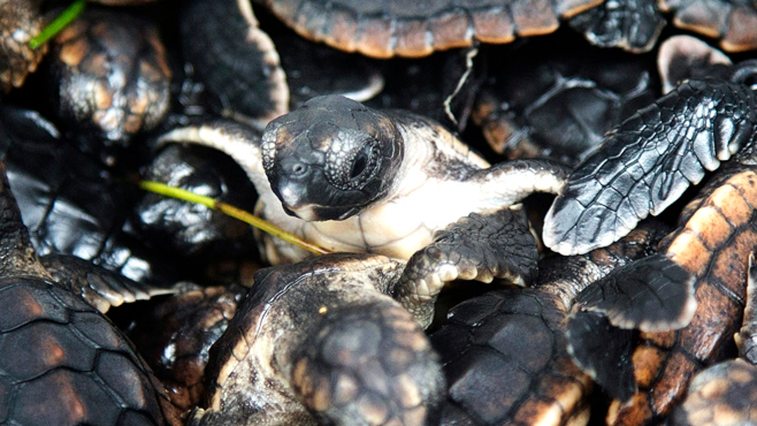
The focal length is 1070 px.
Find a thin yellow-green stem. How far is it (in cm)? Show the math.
Position in the image: (230, 212)
Edges: (140, 180), (328, 252)
Span in the image = sqrt((328 - 140)^2 + (252 - 180)^2) = 201 px
Real span ≈ 2.7 cm
Distance from the camera = focal length * real span / span in the image = 1070 * 2.7 / 201 = 14.4 cm
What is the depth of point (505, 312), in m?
0.120
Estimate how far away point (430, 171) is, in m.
0.137
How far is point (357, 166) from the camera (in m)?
0.124
